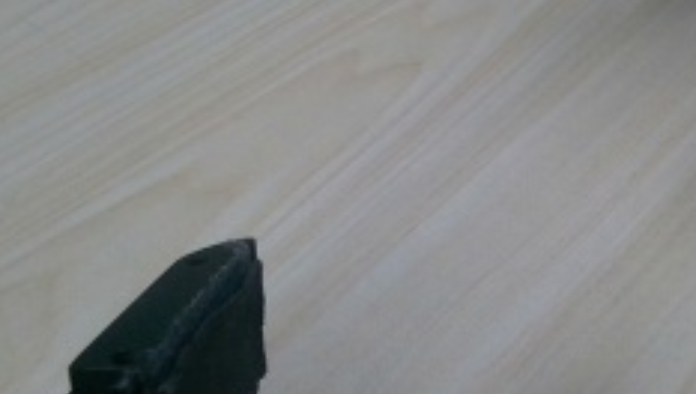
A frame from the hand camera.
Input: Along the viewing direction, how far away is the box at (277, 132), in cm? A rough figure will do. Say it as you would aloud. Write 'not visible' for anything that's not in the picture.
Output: not visible
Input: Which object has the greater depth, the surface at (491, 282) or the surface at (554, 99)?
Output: the surface at (554, 99)
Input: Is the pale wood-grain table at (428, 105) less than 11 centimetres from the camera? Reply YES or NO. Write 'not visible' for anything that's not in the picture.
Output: NO
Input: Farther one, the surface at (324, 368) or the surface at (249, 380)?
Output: the surface at (324, 368)
